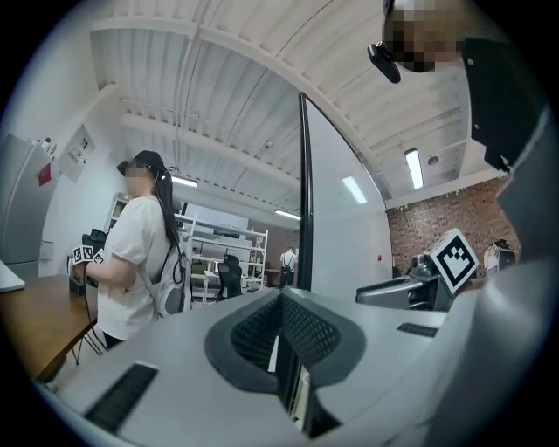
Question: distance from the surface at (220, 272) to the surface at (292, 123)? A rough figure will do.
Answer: Approx. 2.8 metres

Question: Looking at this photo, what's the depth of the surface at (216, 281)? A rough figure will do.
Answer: Approx. 3.6 metres

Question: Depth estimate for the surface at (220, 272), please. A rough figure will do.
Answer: Approx. 2.1 metres

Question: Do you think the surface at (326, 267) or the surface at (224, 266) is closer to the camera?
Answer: The surface at (326, 267)

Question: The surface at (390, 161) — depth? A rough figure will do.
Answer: Approx. 2.1 metres

